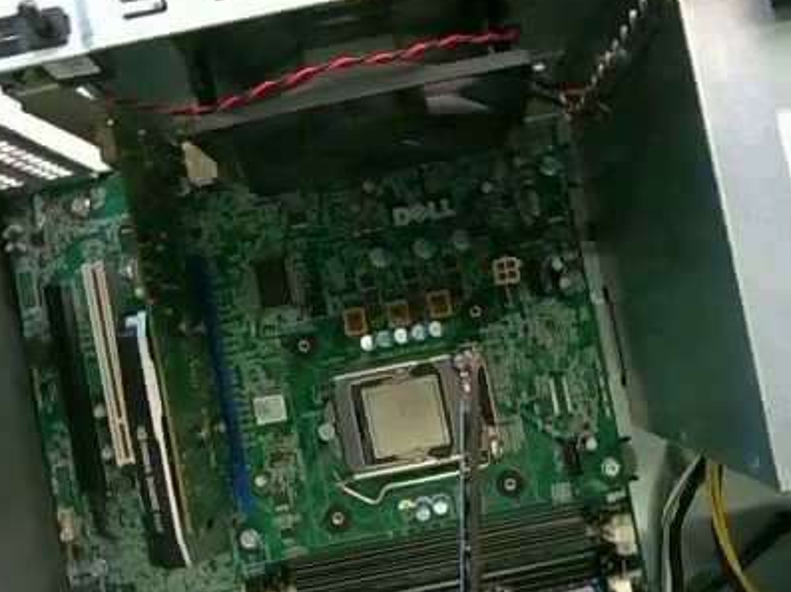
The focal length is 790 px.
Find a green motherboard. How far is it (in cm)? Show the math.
Location: (246, 373)
Endpoints: (44, 444), (606, 364)
Size in pixels = √((606 - 44)² + (444 - 364)²) = 568 px
True size ≈ 24.4 cm
Distance from the camera = focal length × true size / size in pixels = 790 × 24.4 / 568 = 33.9 cm
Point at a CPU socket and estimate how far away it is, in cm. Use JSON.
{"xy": [399, 423], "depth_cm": 33.2}
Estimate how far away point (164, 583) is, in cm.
33.6
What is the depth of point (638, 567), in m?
0.319
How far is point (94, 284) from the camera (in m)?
0.328
